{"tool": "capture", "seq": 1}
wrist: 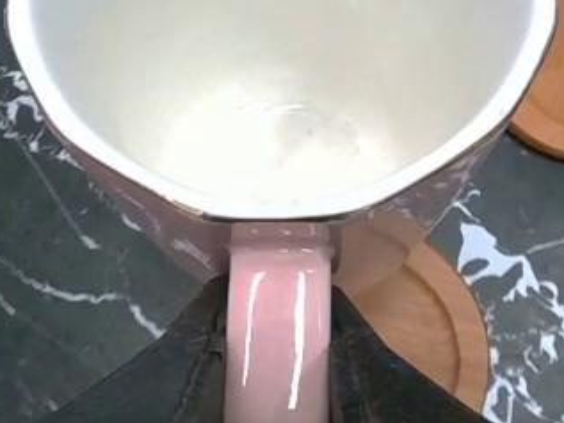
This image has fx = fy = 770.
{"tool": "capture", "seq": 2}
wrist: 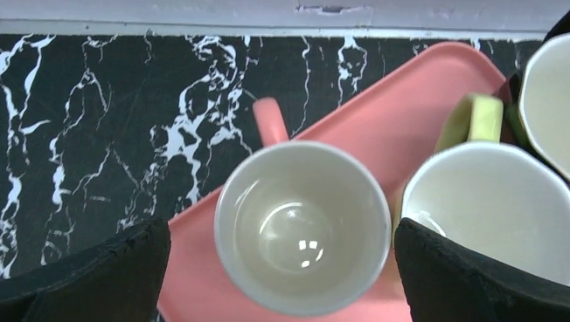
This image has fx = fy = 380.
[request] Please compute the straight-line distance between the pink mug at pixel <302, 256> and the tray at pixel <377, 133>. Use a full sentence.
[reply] The tray at pixel <377, 133> lies at a distance from the pink mug at pixel <302, 256> of about 11.2 centimetres.
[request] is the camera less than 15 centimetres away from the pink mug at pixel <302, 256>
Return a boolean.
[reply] false
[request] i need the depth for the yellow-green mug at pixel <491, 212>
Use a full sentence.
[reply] The yellow-green mug at pixel <491, 212> has a depth from the camera of 18.6 centimetres.
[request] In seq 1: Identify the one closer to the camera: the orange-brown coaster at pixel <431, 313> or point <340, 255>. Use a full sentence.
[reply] Comparing the orange-brown coaster at pixel <431, 313> with point <340, 255>, the nearer to the camera is point <340, 255>.
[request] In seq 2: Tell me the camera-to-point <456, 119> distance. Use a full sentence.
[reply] From the lens, point <456, 119> is about 22.2 centimetres away.
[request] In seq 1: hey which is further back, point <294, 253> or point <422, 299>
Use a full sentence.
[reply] Between point <294, 253> and point <422, 299>, the more distant from the lens is point <422, 299>.
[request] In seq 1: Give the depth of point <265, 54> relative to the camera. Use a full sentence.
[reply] In camera coordinates, point <265, 54> has a depth of 17.0 centimetres.
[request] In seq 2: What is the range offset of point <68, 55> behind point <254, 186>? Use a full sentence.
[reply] Point <68, 55> sits deeper in the scene than point <254, 186>, by 11.6 centimetres.
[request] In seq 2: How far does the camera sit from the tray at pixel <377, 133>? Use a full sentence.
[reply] The estimated depth of the tray at pixel <377, 133> from the camera is 29.2 centimetres.
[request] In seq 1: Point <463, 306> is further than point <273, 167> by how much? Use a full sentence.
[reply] How much farther point <463, 306> is than point <273, 167> from the camera: 7.5 centimetres.
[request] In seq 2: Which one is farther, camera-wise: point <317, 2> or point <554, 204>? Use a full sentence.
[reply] When point <317, 2> and point <554, 204> are compared by camera distance, the farther is point <317, 2>.
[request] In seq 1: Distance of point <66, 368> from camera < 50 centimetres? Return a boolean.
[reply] true
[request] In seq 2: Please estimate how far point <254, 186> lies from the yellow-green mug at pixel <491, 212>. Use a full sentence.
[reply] The segment joining point <254, 186> and the yellow-green mug at pixel <491, 212> has a length of 12.0 centimetres.
